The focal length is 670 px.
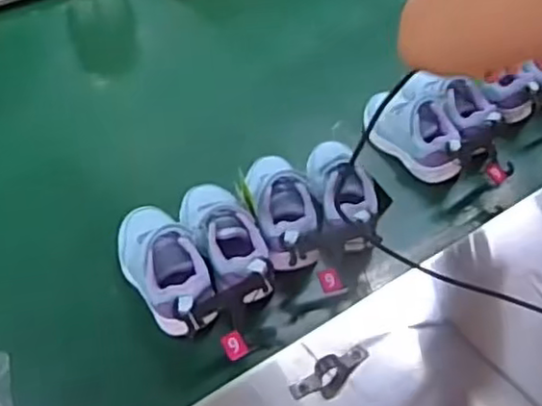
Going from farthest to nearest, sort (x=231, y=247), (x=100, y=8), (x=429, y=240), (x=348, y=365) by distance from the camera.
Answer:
(x=100, y=8)
(x=429, y=240)
(x=231, y=247)
(x=348, y=365)

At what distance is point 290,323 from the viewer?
689mm

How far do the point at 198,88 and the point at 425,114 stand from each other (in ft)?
1.094

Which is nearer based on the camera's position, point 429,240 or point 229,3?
point 429,240

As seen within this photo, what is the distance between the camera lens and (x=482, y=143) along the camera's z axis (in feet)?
2.544

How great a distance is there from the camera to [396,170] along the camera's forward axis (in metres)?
0.803

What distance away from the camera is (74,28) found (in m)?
1.017

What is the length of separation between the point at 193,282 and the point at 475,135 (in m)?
0.381

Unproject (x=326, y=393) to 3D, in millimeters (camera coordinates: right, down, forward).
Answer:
(49, 167, 579)

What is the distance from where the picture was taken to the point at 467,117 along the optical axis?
2.614 ft

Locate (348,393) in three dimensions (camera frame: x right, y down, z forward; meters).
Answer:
(0.068, 0.168, 0.581)

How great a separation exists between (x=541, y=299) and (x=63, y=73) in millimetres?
700

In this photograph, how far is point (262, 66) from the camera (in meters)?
0.960

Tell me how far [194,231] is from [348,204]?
0.157 meters

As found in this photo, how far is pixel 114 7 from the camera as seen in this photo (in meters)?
1.061

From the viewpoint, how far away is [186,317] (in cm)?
60.6

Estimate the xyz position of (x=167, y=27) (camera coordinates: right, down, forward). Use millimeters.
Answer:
(-159, -268, 1026)

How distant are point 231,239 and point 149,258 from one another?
0.084 meters

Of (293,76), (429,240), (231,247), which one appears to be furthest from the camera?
(293,76)

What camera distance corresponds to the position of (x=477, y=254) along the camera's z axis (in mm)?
857

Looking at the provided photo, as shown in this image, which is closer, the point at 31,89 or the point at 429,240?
the point at 429,240

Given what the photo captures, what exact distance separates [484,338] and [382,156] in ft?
0.879

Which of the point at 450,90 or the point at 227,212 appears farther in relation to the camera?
the point at 450,90
